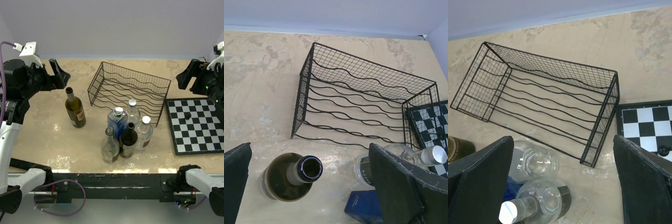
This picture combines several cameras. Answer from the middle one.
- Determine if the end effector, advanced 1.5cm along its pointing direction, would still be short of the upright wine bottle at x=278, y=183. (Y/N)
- Y
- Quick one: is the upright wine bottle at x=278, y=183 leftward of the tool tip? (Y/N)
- Y
